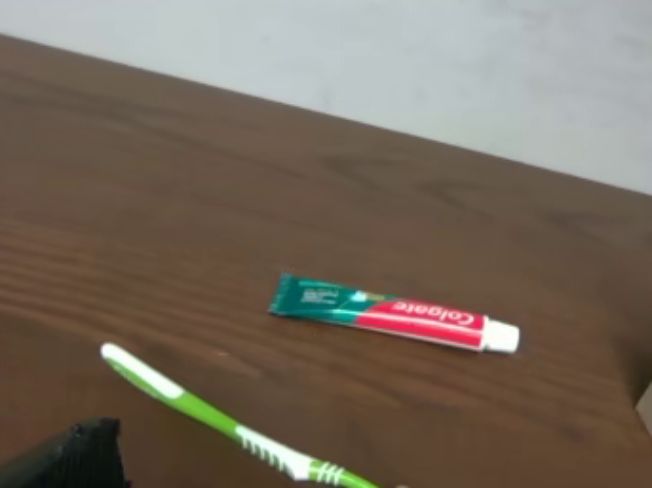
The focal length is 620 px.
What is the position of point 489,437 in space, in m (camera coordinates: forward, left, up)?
(0.316, -0.086, -0.101)

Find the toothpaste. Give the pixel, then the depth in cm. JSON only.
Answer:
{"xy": [392, 310], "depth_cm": 36.5}

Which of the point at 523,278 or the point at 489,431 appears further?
the point at 523,278

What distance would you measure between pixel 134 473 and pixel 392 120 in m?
0.427

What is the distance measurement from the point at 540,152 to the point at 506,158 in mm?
35

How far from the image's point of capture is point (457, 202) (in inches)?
20.36

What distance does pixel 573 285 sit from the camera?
443mm

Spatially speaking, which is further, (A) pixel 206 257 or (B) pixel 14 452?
(A) pixel 206 257

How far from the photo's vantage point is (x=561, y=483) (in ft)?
0.979

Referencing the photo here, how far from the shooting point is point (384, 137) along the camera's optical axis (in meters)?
0.596

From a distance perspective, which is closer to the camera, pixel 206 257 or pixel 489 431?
pixel 489 431

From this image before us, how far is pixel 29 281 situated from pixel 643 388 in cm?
36.3

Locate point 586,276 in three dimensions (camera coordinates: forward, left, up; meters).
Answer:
(0.456, -0.201, -0.025)

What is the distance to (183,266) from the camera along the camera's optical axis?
0.391 metres

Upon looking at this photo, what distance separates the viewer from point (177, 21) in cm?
59.5

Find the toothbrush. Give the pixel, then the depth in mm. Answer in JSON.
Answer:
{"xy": [278, 450], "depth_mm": 283}

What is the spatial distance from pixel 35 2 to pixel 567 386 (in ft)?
1.900

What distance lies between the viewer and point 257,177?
0.493 m

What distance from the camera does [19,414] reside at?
28.9 cm
